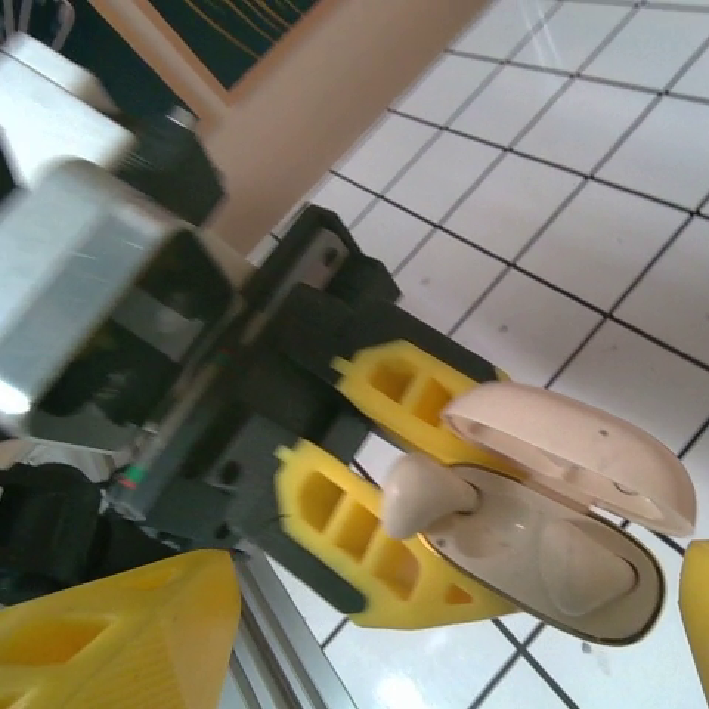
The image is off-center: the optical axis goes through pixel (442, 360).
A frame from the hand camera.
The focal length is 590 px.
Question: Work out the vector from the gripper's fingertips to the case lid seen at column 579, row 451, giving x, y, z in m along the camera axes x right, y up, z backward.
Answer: (0.023, 0.018, -0.015)

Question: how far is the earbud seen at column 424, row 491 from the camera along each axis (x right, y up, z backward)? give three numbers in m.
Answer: (-0.004, -0.026, -0.114)

